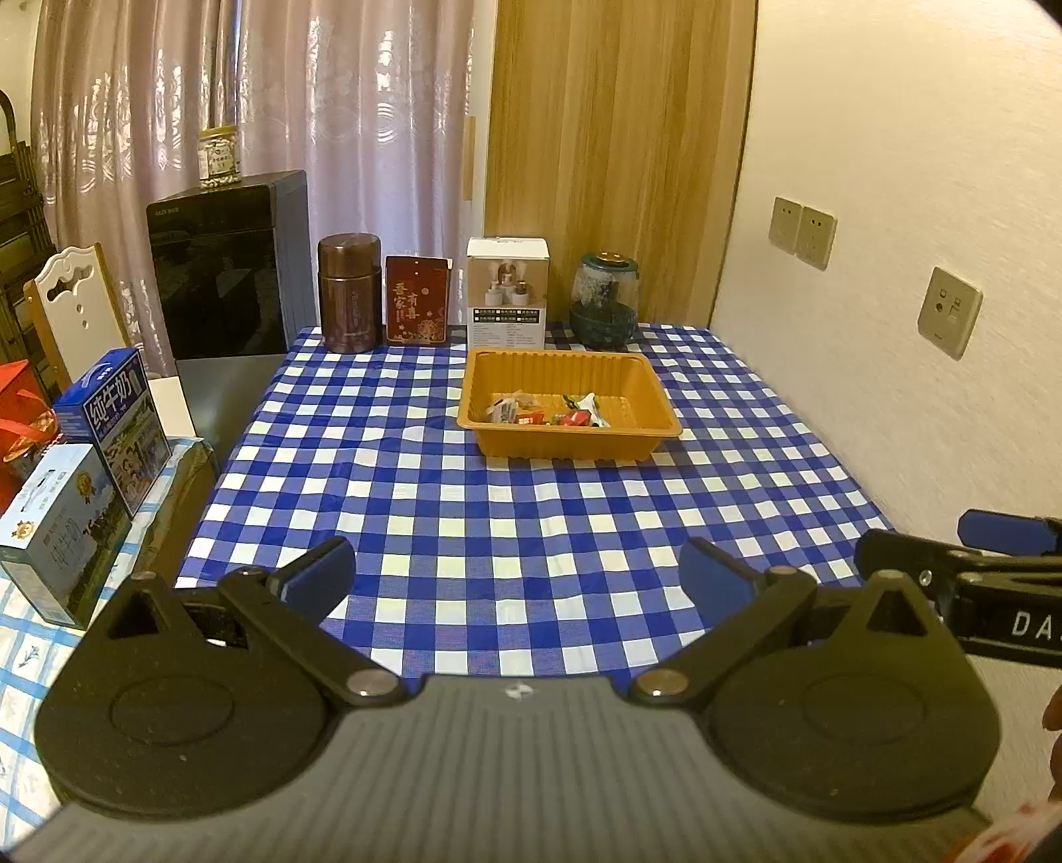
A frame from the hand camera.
Tell me if the ribbed orange plastic tray is wider than 20 inches.
=> no
How much distance lies between the snacks at pixel (577, 418) and the ribbed orange plastic tray at pixel (623, 444), point to point (inches)?
=> about 2.7 inches
Give me the range from the camera to the ribbed orange plastic tray. (in inches)
=> about 24.0 inches
